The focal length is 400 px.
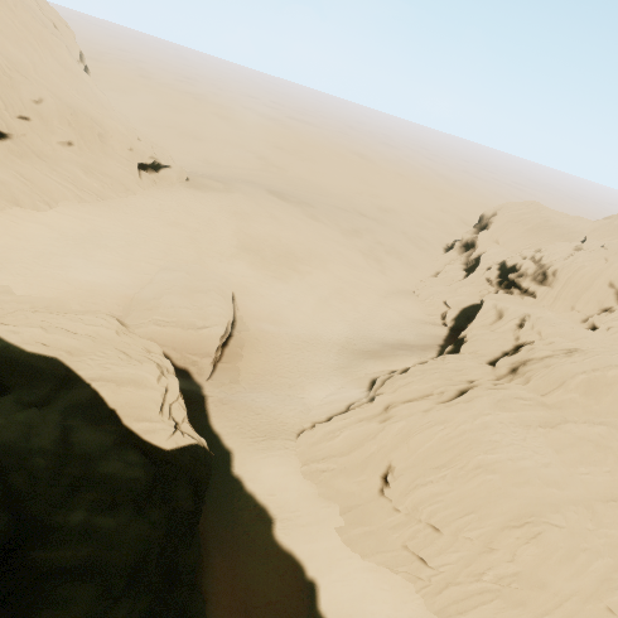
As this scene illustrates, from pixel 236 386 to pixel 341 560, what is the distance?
53.0 ft

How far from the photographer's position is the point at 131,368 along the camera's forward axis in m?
19.0

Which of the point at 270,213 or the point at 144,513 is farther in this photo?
the point at 270,213

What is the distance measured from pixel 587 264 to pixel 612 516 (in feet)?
90.4

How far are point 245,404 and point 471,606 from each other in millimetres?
21114

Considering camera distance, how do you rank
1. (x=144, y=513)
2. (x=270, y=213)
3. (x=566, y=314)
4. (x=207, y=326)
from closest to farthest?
1. (x=144, y=513)
2. (x=207, y=326)
3. (x=566, y=314)
4. (x=270, y=213)

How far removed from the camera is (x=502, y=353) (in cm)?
3491

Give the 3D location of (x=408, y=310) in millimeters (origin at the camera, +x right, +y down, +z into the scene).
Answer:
(13455, 378, 53251)

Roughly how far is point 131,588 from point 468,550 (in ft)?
59.6

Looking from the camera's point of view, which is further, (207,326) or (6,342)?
(207,326)

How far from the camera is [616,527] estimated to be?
907 inches

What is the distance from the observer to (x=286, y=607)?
2272 cm

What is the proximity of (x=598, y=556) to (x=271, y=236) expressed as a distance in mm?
44549

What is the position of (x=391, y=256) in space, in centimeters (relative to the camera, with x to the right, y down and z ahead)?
(1420, -865, 6786)

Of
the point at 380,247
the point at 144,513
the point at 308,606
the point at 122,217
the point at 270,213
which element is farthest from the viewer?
the point at 380,247

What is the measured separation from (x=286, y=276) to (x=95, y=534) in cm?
3511

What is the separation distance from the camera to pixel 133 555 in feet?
51.3

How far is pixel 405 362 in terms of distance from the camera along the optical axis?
39.4 m

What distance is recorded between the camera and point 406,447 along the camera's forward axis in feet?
84.9

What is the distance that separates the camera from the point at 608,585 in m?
22.0

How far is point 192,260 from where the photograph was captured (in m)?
43.7

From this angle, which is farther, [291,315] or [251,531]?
[291,315]

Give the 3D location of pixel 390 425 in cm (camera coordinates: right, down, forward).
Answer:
(559, 797, 2651)
